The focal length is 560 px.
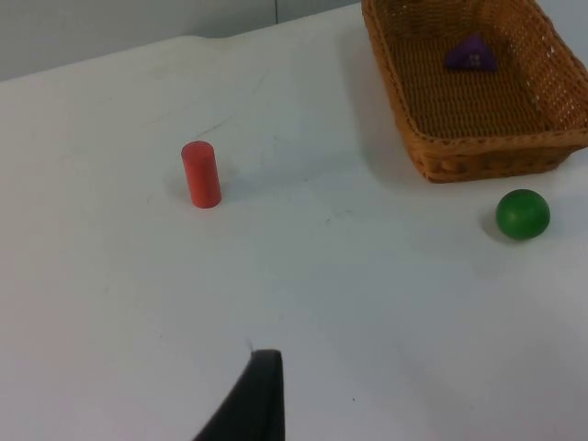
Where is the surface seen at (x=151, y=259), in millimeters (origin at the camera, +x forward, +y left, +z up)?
(500, 130, -26)

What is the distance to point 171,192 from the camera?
0.554m

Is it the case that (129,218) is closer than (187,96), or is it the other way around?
(129,218)

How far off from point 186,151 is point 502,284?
0.296m

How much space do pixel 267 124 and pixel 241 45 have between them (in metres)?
0.165

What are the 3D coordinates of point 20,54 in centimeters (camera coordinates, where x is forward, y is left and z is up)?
(70.2, 34.2, 21.7)

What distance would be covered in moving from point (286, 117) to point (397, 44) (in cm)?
19.1

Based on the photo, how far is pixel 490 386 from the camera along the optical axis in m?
0.418

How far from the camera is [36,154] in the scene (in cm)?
59.2

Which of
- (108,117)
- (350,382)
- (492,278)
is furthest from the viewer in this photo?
(108,117)

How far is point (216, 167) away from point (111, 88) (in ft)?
0.764

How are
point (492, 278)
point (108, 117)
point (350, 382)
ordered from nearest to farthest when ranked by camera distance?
point (350, 382) < point (492, 278) < point (108, 117)

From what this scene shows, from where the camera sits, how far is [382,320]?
1.497 ft

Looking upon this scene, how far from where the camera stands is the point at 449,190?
553mm

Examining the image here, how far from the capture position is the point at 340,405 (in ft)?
1.345

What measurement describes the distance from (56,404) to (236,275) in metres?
0.168

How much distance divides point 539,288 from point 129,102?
0.475m

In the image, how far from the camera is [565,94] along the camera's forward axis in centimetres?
57.9

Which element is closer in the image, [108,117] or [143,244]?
[143,244]

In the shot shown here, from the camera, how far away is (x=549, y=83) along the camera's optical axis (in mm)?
606

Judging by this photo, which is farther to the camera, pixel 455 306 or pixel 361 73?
pixel 361 73

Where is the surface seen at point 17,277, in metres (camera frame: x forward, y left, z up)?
(0.488, 0.240, -0.041)

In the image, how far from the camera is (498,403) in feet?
1.344
